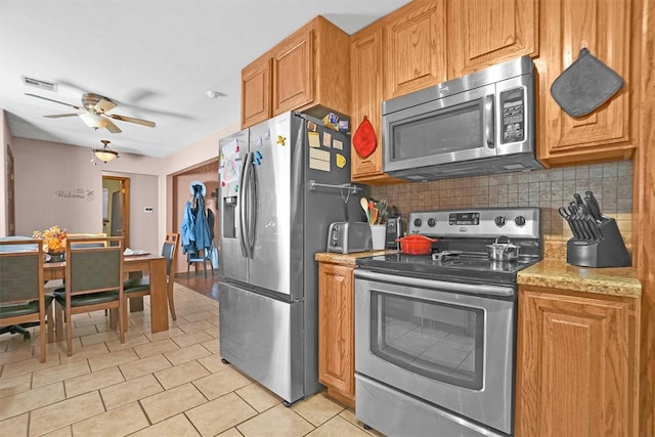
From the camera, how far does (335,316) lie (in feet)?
6.09

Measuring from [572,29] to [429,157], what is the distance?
30.3 inches

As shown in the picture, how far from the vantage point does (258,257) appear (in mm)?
2055

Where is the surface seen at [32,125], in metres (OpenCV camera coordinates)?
(-4.26, -1.35, 4.47)

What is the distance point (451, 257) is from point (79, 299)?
3.06m

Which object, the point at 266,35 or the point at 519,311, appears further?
the point at 266,35

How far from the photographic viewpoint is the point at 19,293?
239cm

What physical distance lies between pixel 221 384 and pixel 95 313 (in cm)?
264

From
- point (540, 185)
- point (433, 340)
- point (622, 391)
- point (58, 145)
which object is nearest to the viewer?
point (622, 391)

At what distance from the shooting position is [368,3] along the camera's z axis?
1873 millimetres

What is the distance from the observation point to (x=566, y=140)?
4.36ft

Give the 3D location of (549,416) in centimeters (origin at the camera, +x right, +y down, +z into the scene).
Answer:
(80, 71, 111)

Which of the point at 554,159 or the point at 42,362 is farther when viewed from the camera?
the point at 42,362

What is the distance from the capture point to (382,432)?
158 centimetres

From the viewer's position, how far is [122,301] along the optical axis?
9.32ft

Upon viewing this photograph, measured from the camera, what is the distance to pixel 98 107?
10.9 feet

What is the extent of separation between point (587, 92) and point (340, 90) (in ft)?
4.41

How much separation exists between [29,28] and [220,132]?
2.59 meters

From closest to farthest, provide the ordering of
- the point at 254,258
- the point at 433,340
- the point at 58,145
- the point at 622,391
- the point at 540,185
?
the point at 622,391 → the point at 433,340 → the point at 540,185 → the point at 254,258 → the point at 58,145

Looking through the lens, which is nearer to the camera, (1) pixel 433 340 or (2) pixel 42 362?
(1) pixel 433 340

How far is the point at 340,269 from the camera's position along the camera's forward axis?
5.96 feet

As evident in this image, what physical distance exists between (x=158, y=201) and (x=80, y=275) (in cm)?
477

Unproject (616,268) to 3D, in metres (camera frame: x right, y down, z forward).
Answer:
(1.18, 0.20, 1.26)
